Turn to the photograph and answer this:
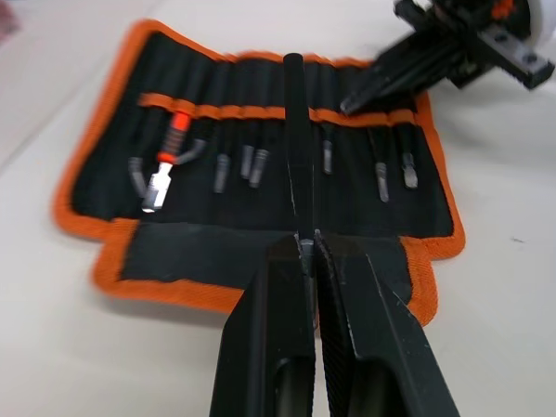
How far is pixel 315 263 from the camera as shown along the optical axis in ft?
0.299

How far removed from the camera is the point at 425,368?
57mm

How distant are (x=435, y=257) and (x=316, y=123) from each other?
10.7 cm

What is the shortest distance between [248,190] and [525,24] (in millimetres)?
174

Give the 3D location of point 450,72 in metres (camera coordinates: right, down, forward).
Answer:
(0.106, -0.083, 0.223)

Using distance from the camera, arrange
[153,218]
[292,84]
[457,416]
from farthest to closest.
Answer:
[153,218] > [292,84] > [457,416]

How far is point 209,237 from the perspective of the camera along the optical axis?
0.173 m

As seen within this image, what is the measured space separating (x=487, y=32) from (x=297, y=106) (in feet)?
0.446

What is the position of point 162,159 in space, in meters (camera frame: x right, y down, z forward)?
(-0.064, -0.028, 0.205)

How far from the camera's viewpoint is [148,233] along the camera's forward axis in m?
0.172

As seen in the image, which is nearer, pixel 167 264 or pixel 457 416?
pixel 457 416

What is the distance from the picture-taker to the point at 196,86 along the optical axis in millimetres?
245

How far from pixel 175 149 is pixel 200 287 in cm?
9.1

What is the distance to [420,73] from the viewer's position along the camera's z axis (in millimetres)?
218

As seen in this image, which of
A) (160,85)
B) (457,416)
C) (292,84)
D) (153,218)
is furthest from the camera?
(160,85)

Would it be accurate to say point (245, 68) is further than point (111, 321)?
Yes

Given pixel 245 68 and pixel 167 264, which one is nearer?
pixel 167 264

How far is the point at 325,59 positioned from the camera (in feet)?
0.899

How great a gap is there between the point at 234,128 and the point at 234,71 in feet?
0.202

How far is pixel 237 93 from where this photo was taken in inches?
9.55

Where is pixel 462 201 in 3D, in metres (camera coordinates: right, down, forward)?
(0.101, -0.004, 0.199)

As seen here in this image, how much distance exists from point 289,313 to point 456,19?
0.678ft

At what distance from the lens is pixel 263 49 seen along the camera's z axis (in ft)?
0.955
